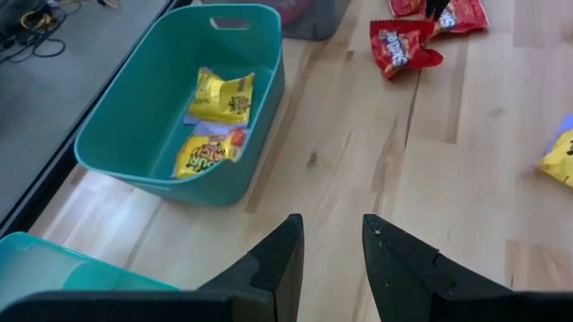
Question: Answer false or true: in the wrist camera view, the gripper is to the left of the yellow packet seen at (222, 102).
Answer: False

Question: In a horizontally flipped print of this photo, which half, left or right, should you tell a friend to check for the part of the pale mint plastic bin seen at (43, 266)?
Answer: Right

